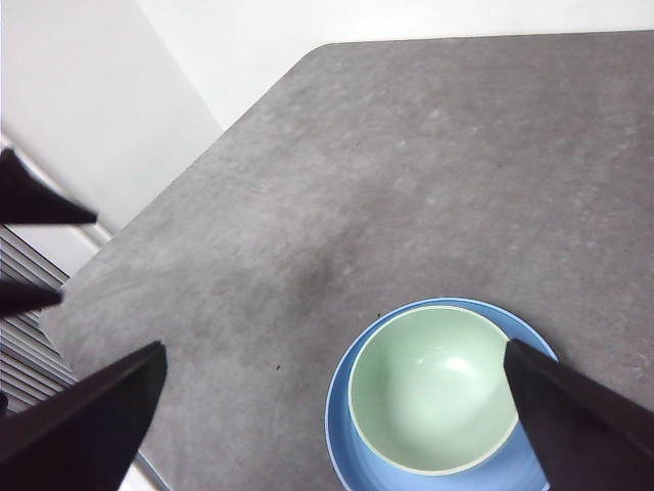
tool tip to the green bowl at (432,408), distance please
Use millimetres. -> Around 307 mm
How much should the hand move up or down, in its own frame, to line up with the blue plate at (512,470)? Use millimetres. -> 216 mm down
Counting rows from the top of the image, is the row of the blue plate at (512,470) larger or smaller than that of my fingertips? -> Larger
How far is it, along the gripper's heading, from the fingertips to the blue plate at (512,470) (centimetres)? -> Around 16.2 cm
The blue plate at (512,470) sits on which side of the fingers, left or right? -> Right
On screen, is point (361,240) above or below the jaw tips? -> Above
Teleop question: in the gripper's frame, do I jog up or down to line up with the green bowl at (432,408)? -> Down
